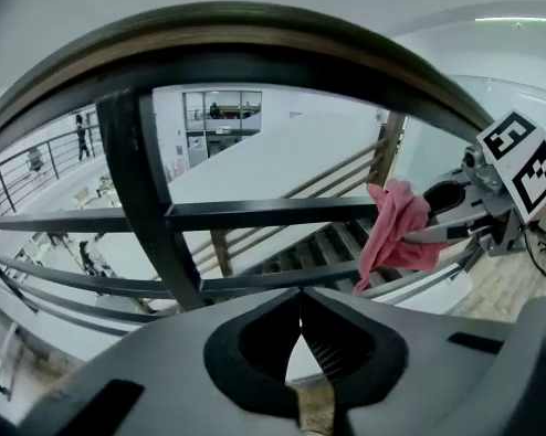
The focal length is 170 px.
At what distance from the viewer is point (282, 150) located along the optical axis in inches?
66.92

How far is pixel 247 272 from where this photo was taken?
255.2 centimetres

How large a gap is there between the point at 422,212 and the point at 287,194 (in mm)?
1832

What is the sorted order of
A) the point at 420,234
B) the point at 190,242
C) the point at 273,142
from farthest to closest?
1. the point at 190,242
2. the point at 273,142
3. the point at 420,234

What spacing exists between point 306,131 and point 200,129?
740.4cm

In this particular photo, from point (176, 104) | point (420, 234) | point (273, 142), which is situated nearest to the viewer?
point (420, 234)

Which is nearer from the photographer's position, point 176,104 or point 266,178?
point 266,178

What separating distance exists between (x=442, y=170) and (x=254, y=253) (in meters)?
3.879

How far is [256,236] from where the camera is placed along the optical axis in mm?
2289

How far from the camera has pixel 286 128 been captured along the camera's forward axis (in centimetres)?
157.6

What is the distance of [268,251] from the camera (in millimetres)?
2428

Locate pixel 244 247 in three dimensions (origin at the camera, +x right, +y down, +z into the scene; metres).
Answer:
(-0.398, 0.419, 2.360)

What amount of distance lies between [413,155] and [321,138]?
301.8 cm

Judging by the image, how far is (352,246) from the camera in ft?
5.891

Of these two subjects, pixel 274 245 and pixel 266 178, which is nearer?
pixel 266 178

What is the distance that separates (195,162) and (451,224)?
9154 millimetres

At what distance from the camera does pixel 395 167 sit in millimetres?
3067

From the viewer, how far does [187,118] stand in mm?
6788

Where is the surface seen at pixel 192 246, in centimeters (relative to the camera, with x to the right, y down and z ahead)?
(-111.7, 40.3, 227.5)

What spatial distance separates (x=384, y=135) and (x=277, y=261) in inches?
86.27

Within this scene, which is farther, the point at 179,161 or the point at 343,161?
the point at 179,161

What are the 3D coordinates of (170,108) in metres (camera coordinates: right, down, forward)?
(-4.715, -4.697, 6.166)

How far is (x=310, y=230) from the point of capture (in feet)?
7.417
